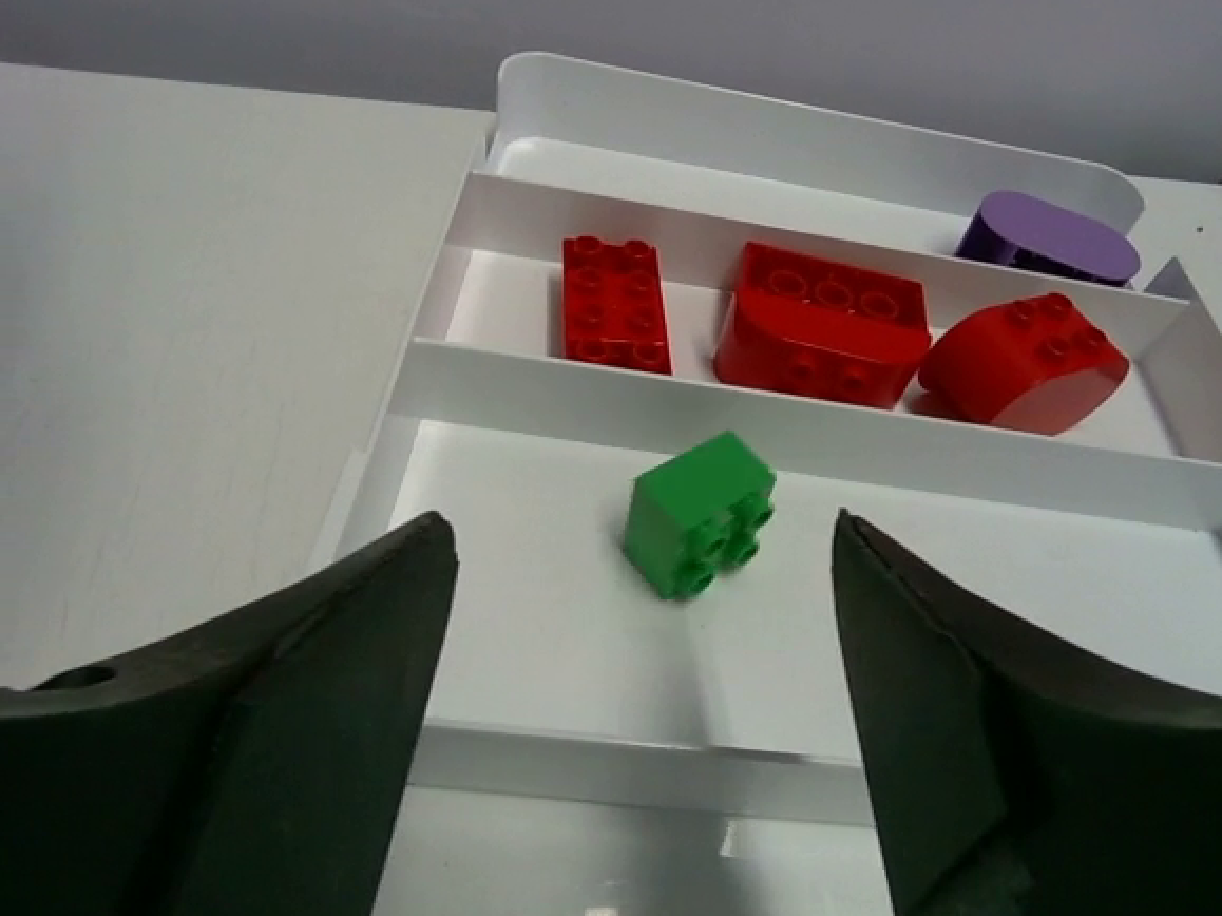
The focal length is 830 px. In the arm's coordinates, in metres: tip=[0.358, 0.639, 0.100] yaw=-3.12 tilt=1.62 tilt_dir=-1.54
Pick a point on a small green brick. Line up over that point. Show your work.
Small green brick: pixel (701, 505)
Going straight down, the gripper lands at: (590, 695)
Gap right in the image ≈ 0.021 m
Gap up in the image ≈ 0.036 m
Image right, in the arm's axes = (cos(yaw), sin(yaw)) = (cos(-3.12), sin(-3.12)) = (-1.000, -0.022)
Image up, in the arm's axes = (-sin(yaw), cos(yaw)) = (0.022, -1.000)
Move = gap right · image right + gap up · image up = 0.021 · (-1.000, -0.022) + 0.036 · (0.022, -1.000) = (-0.020, -0.036) m
Target = tip + move = (0.358, 0.639) + (-0.020, -0.036) = (0.338, 0.603) m
Distance to move = √((-0.020)² + (-0.036)²) = 0.041 m
Lined up already (within 0.02 m)? 0.041 ≥ 0.02, so no
